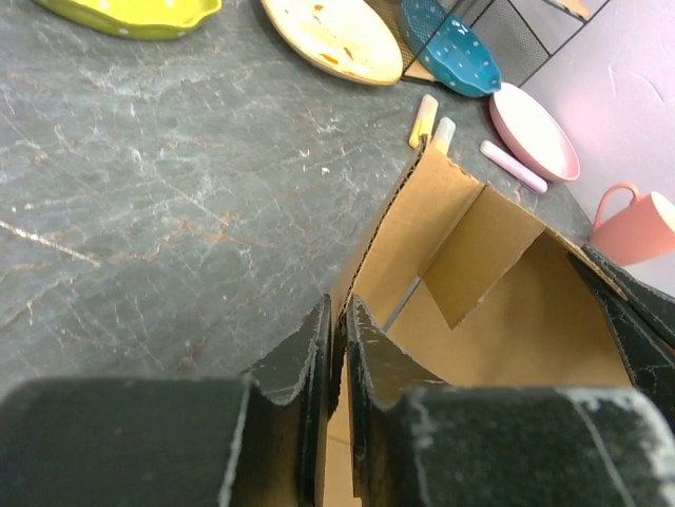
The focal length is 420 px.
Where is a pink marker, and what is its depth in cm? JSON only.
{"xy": [490, 150], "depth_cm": 57.4}
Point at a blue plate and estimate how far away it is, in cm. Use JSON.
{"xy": [456, 55], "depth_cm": 63.5}
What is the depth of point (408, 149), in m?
0.477
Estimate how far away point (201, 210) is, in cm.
29.3
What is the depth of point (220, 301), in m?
0.268
